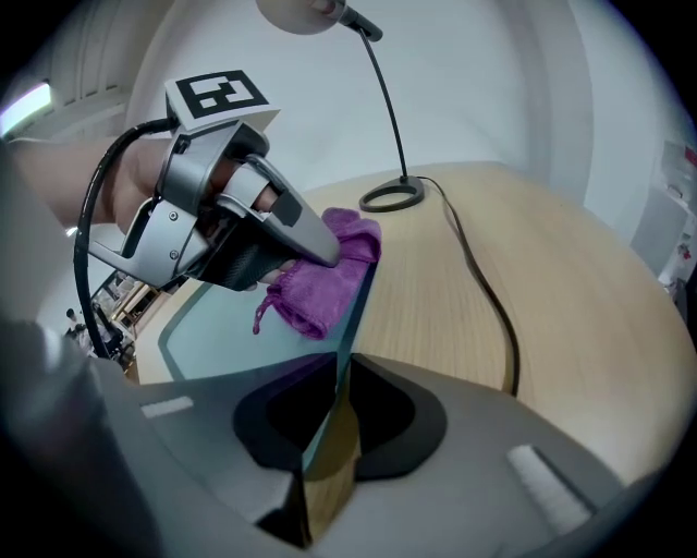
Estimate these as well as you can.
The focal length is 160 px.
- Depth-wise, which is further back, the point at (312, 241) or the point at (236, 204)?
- The point at (312, 241).
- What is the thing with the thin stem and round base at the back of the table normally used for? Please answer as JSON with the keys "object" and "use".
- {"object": "desk lamp", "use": "lighting up a work surface"}
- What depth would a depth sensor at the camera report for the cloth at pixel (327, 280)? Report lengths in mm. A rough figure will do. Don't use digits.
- One hundred thirty-three millimetres.
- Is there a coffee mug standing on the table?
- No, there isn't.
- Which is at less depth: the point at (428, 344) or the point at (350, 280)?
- The point at (428, 344).
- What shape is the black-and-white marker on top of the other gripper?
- Square.
